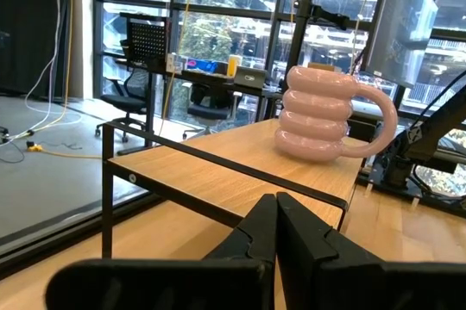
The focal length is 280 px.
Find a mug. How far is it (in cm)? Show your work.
Position in the image: (318, 111)
Opposite edges: (284, 108), (394, 131)
Apparent span = √((394 - 284)² + (131 - 108)²) = 112 px
Actual span ≈ 12.4 cm
Distance = focal length × actual span / apparent span = 280 × 12.4 / 112 = 31.0 cm
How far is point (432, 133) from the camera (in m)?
0.606
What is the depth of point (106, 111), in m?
3.293
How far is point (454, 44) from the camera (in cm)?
238.0
